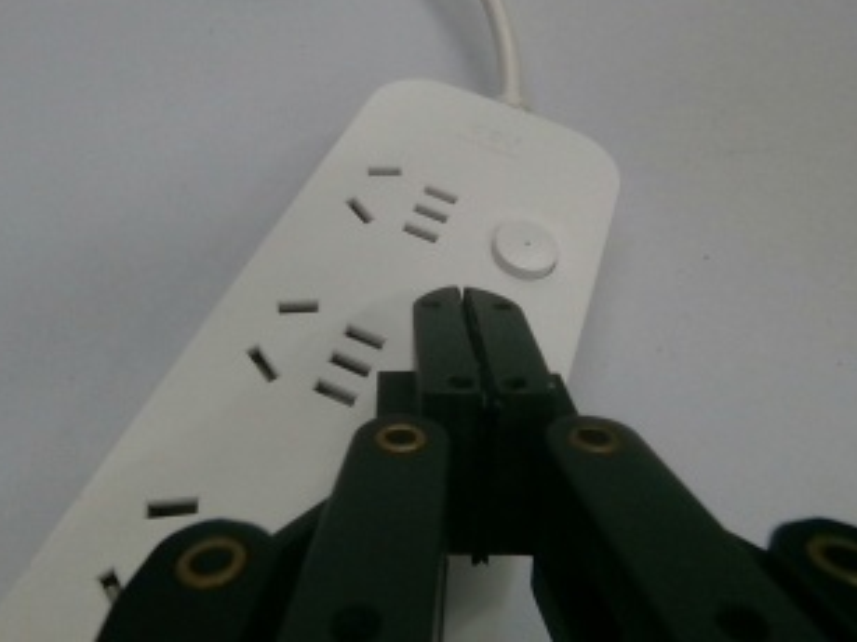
### Measure the width of the round button seen at (523, 244) from the image. [centimeters]
About 1.4 cm, judging by the image.

### i need the depth for the power strip seen at (459, 193)
[centimeters]
13.8 cm, roughly.

